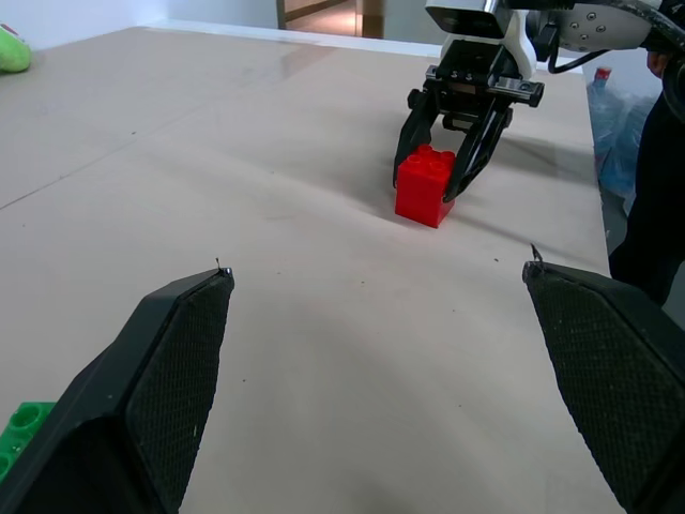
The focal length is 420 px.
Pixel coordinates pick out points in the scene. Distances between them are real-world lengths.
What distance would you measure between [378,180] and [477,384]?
18.5cm

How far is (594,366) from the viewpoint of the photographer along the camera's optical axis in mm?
75

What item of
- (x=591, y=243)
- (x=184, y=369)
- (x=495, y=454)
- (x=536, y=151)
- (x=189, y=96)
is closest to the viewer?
(x=184, y=369)

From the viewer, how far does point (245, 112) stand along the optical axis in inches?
17.04

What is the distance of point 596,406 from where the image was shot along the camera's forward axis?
0.074 metres

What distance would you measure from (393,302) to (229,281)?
13.2 centimetres

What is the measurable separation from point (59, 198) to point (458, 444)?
1.027 feet

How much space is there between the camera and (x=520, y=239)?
0.270 metres

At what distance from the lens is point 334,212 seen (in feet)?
0.949

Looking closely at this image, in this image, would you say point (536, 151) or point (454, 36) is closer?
point (454, 36)

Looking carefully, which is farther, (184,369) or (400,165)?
(400,165)

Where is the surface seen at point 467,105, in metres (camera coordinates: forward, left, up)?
(0.298, -0.088, 0.109)

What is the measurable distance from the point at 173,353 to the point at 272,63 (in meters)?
0.590

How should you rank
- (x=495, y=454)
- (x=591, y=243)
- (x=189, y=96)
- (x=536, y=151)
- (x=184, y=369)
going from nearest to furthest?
1. (x=184, y=369)
2. (x=495, y=454)
3. (x=591, y=243)
4. (x=536, y=151)
5. (x=189, y=96)

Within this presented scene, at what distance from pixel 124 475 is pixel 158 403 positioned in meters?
0.010

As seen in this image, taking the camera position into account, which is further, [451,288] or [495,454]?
[451,288]

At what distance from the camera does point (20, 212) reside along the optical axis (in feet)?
0.954

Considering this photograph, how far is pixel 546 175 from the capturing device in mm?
339

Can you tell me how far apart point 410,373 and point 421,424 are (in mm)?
25

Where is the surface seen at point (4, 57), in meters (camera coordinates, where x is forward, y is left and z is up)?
(0.504, 0.409, 0.244)

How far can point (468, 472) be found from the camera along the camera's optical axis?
0.499 feet

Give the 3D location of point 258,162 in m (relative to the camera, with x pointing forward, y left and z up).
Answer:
(0.344, 0.069, 0.079)

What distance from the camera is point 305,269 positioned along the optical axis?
24.3 cm
